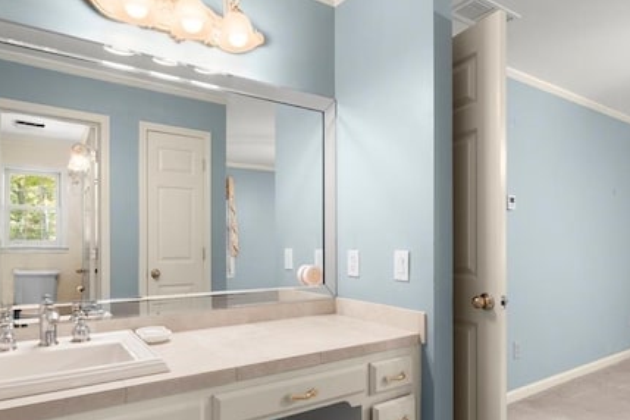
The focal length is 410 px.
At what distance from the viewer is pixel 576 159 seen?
391cm

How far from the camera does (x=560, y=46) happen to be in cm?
297

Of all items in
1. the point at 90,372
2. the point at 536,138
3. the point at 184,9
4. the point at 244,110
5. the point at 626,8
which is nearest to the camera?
the point at 90,372

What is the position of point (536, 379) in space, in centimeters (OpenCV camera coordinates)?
(179, 138, 335)

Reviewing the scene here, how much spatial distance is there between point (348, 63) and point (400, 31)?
33cm

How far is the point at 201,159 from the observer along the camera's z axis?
1.86 meters

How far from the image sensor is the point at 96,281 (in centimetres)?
156

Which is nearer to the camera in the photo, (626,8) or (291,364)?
(291,364)

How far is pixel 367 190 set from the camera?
6.52 ft

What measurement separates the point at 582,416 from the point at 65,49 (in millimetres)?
3697

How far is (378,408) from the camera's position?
151 cm

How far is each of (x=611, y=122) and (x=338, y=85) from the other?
3602 mm

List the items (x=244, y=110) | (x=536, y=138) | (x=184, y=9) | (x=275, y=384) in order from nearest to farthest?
1. (x=275, y=384)
2. (x=184, y=9)
3. (x=244, y=110)
4. (x=536, y=138)

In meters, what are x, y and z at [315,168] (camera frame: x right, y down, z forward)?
(-0.01, -0.22, 2.22)

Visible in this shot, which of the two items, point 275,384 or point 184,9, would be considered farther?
point 184,9

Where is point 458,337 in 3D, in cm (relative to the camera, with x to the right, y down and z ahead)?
(63, 56, 182)

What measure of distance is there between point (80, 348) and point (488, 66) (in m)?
1.87

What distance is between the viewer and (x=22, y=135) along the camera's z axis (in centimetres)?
148

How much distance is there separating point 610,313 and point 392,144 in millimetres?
3690

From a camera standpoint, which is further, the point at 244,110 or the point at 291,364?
the point at 244,110

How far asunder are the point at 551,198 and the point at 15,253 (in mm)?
3759

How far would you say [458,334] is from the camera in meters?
1.82

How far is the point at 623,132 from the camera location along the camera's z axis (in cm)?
457
